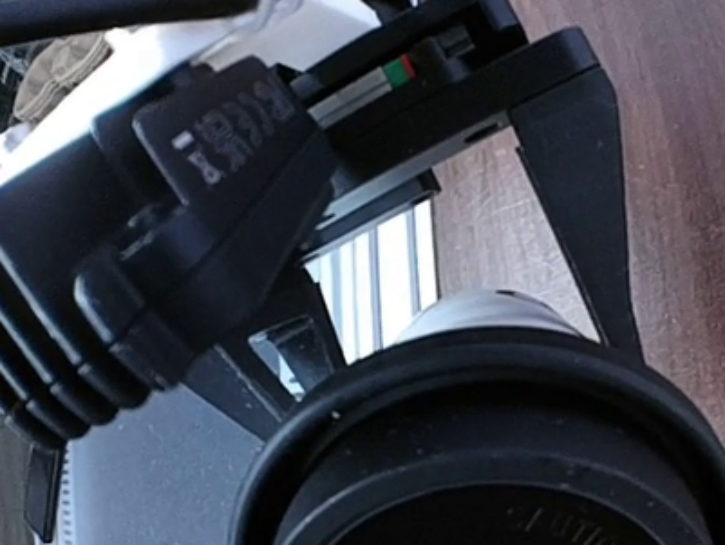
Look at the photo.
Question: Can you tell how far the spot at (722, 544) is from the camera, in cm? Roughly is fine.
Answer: 8

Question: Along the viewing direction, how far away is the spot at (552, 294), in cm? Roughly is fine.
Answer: 32

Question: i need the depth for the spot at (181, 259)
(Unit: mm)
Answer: 50

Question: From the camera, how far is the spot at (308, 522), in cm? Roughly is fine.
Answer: 8

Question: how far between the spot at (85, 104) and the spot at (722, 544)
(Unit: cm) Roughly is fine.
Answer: 11

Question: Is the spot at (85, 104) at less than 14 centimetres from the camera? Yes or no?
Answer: yes

